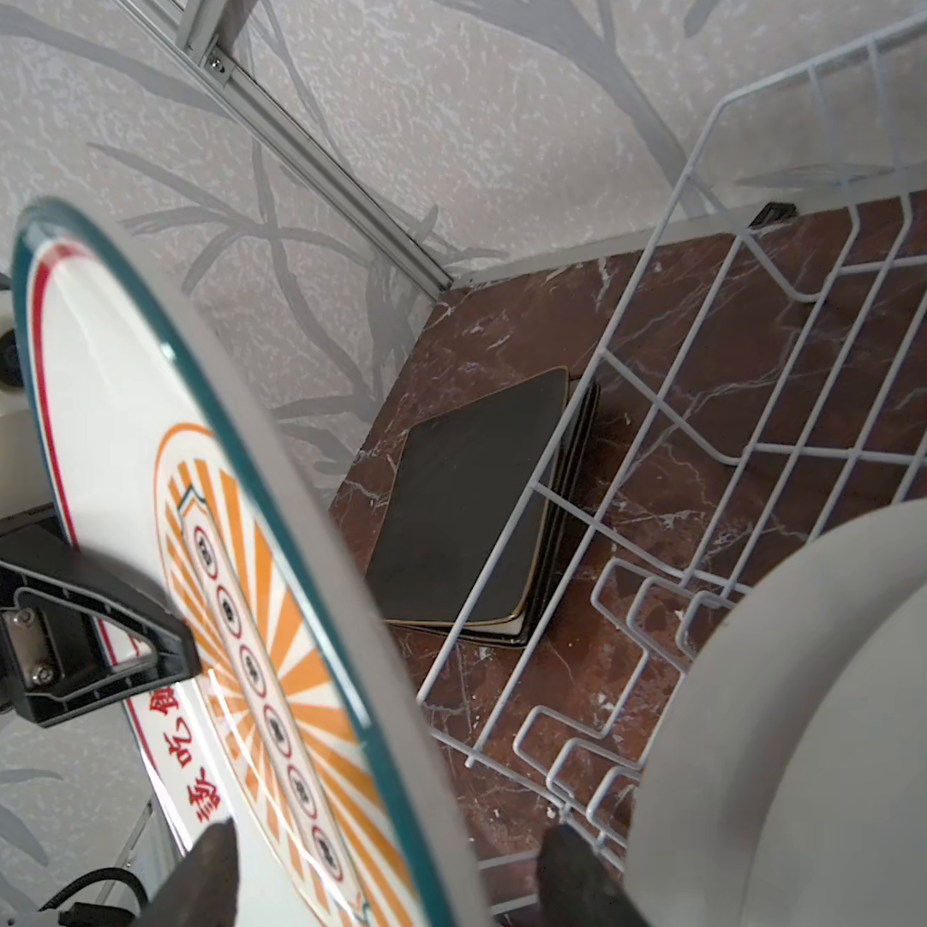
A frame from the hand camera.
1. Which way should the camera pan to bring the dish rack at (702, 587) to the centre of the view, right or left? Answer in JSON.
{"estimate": "right"}
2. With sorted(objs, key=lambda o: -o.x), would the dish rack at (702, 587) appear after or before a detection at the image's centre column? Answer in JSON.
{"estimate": "before"}
